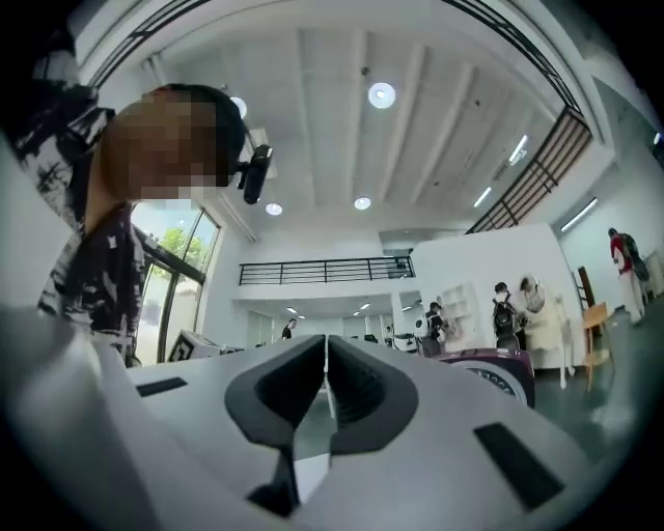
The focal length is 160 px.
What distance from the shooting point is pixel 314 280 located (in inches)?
201.06

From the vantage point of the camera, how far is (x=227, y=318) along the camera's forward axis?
423.8 centimetres

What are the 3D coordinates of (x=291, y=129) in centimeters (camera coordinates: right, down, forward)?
(-111.2, -367.1, 355.6)

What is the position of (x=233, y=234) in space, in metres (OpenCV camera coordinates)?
(-3.358, -0.879, 4.898)

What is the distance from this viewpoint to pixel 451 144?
370.8 cm

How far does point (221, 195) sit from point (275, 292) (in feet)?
11.06

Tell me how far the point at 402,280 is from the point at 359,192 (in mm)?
3761

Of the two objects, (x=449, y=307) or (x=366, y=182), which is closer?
(x=449, y=307)

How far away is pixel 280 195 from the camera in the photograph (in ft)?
18.23

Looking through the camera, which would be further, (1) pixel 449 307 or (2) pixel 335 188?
(2) pixel 335 188

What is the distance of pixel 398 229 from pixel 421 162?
2.71 meters

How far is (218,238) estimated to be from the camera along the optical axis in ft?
14.17

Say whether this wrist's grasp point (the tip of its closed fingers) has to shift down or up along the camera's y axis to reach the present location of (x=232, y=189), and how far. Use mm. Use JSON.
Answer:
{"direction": "up", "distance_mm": 2340}

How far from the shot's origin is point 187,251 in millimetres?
3206

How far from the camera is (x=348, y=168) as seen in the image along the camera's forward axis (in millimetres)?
4843

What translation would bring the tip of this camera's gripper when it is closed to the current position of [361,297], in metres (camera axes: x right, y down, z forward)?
(0.993, 1.134, 4.791)

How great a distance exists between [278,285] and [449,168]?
24.534 ft

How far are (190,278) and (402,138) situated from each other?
23.638 ft

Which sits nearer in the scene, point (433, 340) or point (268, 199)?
point (433, 340)

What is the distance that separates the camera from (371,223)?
19.880 feet

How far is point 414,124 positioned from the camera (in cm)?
349.8

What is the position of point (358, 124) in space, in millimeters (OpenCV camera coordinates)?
(756, -3708, 3468)

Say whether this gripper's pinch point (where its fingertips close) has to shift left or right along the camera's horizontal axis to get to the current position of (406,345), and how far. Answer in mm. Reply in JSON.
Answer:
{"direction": "right", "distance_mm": 1861}

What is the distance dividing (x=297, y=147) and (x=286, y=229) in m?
2.97

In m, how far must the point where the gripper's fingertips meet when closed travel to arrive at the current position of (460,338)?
4.07
